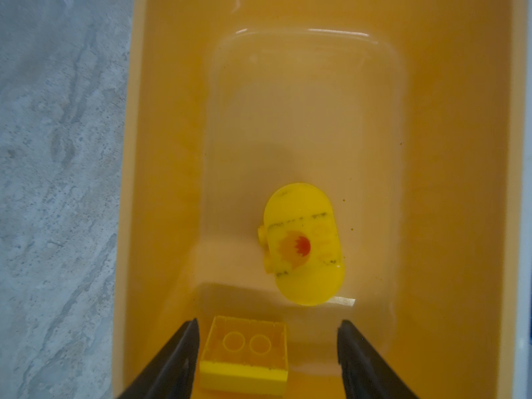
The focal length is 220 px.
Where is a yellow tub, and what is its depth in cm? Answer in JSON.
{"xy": [437, 173], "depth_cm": 12.5}
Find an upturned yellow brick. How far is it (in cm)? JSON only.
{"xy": [245, 352], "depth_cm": 12.5}
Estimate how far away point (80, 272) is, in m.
0.16
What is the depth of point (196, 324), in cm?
9.0
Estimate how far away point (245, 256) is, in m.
0.15
